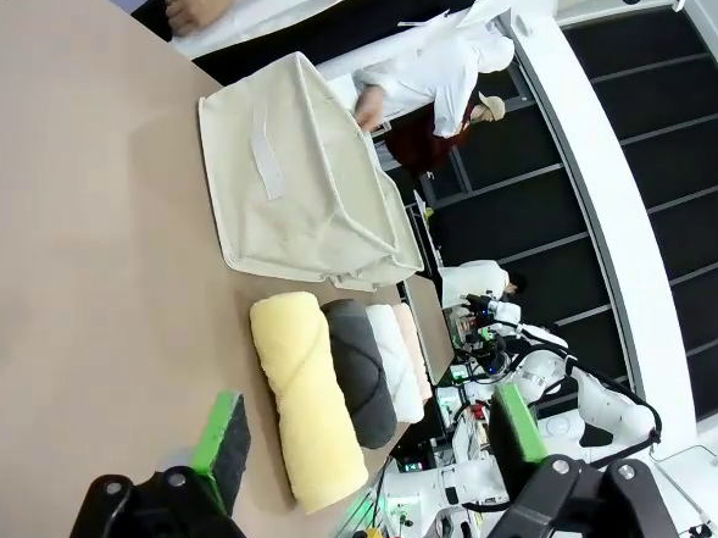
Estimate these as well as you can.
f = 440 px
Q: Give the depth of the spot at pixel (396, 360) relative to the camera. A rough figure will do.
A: About 75 cm.
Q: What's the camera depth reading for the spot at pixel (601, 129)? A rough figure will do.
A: About 375 cm.
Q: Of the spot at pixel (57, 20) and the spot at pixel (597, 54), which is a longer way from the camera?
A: The spot at pixel (597, 54).
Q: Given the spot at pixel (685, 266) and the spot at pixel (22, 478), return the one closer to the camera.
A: The spot at pixel (22, 478).
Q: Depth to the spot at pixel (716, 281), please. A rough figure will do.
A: About 338 cm.
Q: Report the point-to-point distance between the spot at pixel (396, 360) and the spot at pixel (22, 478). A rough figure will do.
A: About 64 cm.
